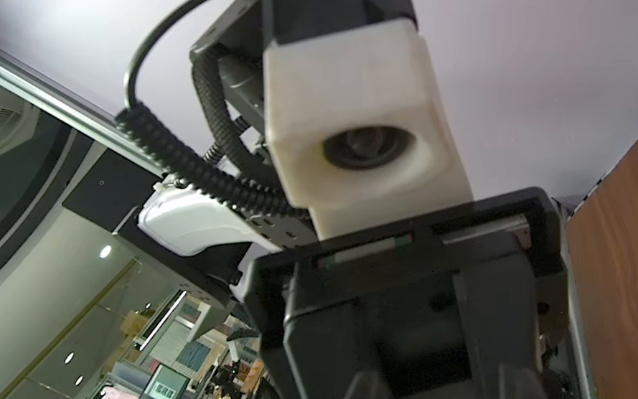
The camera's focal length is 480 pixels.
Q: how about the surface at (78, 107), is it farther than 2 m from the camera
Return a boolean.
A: False
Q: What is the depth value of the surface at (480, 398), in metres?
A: Approximately 0.125 m.
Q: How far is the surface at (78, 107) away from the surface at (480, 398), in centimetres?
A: approx 87.8 cm
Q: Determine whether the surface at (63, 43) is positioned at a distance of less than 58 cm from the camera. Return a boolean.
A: False
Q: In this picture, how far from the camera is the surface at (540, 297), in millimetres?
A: Its depth is about 142 mm.
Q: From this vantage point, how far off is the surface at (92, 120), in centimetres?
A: The surface at (92, 120) sits about 87.0 cm away.
